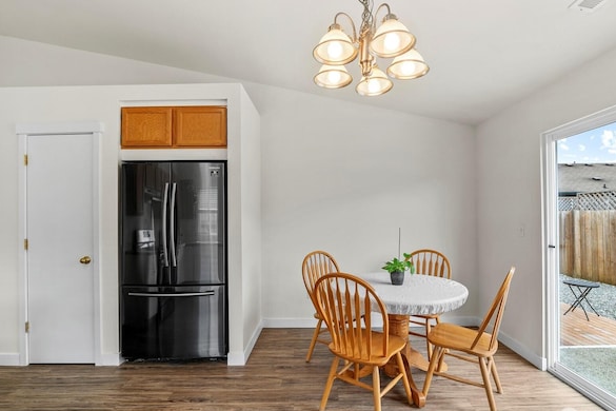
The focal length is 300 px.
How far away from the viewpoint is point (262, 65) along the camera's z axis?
3272 mm

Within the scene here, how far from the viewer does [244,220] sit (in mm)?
2939

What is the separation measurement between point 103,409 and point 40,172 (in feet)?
7.05

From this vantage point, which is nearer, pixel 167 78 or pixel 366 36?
pixel 366 36

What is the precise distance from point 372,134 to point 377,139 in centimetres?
9

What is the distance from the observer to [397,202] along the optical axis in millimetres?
3686

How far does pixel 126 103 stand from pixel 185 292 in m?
1.85

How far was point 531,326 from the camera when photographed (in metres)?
2.70

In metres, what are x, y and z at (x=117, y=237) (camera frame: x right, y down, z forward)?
(-1.75, 0.30, 2.84)

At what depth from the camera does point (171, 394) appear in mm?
2379

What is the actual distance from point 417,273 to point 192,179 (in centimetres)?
254

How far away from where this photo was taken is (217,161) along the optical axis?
2.80m

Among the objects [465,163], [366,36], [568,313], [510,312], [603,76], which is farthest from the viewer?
[465,163]

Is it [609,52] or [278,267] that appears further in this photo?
[278,267]

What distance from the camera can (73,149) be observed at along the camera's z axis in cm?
289

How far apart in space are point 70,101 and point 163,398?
109 inches

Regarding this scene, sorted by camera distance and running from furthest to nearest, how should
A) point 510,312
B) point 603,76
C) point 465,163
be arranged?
point 465,163 → point 510,312 → point 603,76

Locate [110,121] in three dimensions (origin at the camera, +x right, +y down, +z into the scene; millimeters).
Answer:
(-1840, -781, 2886)

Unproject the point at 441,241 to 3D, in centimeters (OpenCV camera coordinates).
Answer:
(166, 45, 365)

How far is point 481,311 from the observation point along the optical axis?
3.54 meters

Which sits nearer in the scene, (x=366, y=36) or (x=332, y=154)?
(x=366, y=36)

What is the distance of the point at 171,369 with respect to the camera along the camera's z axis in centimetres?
276

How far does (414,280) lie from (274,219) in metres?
1.82
